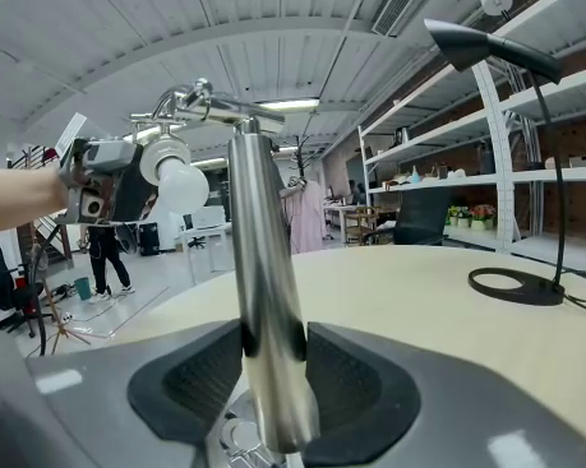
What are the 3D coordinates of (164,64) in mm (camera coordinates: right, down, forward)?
(-1490, -2048, 1524)

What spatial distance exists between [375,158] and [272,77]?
1.883m

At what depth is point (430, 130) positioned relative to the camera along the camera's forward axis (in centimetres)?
192.1

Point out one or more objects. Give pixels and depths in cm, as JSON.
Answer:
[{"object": "upright stem", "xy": [268, 279], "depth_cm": 8.3}]

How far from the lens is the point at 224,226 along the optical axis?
224.2cm

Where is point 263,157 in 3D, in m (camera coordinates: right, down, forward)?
(-0.014, -0.037, 0.088)

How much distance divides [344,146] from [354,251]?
4232 millimetres

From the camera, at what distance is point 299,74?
7.647ft

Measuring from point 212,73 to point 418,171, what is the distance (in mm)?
3041

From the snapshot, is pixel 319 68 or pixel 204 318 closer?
pixel 204 318

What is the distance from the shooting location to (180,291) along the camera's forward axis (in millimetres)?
2188

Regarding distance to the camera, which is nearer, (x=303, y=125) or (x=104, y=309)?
(x=104, y=309)

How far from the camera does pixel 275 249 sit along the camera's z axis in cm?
8.5

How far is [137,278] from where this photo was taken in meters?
2.669

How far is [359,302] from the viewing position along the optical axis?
34.5 cm

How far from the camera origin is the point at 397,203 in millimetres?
2807

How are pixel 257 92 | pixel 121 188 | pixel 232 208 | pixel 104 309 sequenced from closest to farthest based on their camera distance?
pixel 232 208 → pixel 121 188 → pixel 104 309 → pixel 257 92

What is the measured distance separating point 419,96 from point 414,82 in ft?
3.323
